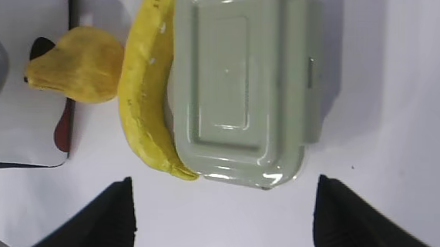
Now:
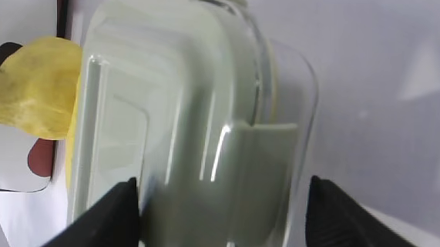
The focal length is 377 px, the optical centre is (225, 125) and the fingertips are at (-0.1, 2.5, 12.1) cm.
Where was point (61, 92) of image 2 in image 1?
[106, 60]
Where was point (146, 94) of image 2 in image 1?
[242, 7]
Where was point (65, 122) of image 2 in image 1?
[107, 83]
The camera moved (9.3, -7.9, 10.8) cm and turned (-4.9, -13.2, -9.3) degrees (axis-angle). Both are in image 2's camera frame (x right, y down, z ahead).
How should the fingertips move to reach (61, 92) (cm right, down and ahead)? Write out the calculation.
Match in image 1: (106, 60)
Lens distortion: small
Corrected for the turn = (106, 60) rotated by (4.9, 13.2, 9.3) degrees = (209, 18)
Parallax in x = 209 - 61 = 148 px
Pixels from centre = 209 - 225 = -16 px
Depth = (focal length · move right - pixels from centre · move ahead) / parallax = (377 · 9.3 - (-16) · 10.8) / 148 = (3506.1 - (-172.8)) / 148 = 3678.9 / 148 = 24.9 cm
Right of the camera = (x - centre x) · depth / focal length = (61 - 225) · 24.9 / 377 = -10.8 cm
Down from the camera = (y - centre y) · depth / focal length = (92 - 125) · 24.9 / 377 = -2.2 cm
From the fingertips = (right, down, depth) - fingertips = (-10.8, -2.2, 24.9) - (-0.1, 2.5, 12.1) = (-10.7, -4.7, 12.8) cm
Between the fingers? no
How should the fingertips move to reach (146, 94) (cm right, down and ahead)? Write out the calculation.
Match in image 1: (242, 7)
Lens distortion: small
Corrected for the turn = (242, 7) rotated by (4.9, 13.2, 9.3) degrees = (357, -24)
Parallax in x = 357 - 146 = 211 px
Pixels from centre = 357 - 225 = 132 px
Depth = (focal length · move right - pixels from centre · move ahead) / parallax = (377 · 9.3 - 132 · 10.8) / 211 = (3506.1 - 1425.6) / 211 = 2080.5 / 211 = 9.9 cm
Right of the camera = (x - centre x) · depth / focal length = (146 - 225) · 9.9 / 377 = -2.1 cm
Down from the camera = (y - centre y) · depth / focal length = (94 - 125) · 9.9 / 377 = -0.8 cm
From the fingertips = (right, down, depth) - fingertips = (-2.1, -0.8, 9.9) - (-0.1, 2.5, 12.1) = (-2.0, -3.3, -2.2) cm
Between the fingers? no
